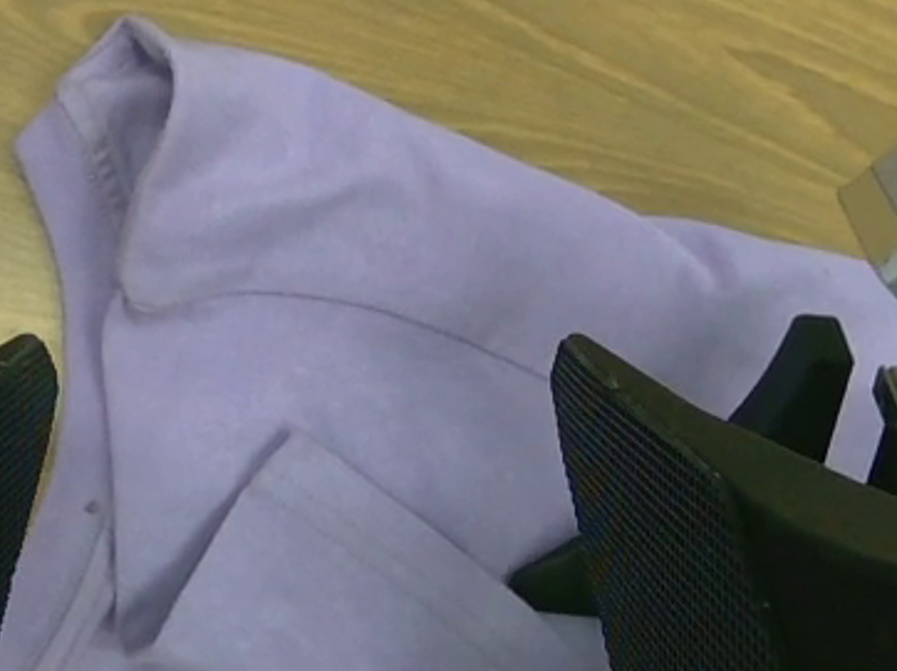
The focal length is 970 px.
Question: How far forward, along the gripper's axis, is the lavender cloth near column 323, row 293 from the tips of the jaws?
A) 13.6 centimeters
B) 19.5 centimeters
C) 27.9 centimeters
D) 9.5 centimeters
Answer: D)

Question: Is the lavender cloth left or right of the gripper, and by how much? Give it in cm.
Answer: 0.2 centimeters to the right

